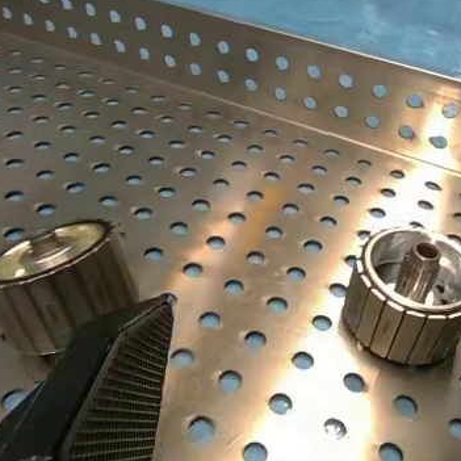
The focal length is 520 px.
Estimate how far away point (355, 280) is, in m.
0.15
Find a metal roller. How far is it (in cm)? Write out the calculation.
Location: (413, 297)
Edges: (382, 357), (439, 234)
Apparent size = √((439 − 382)² + (357 − 234)²) = 136 px
Actual size ≈ 4.0 cm
Depth = focal length × actual size ÷ apparent size = 520 × 4.0 ÷ 136 = 15.3 cm
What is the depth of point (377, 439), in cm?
13.8
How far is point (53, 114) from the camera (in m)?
0.23
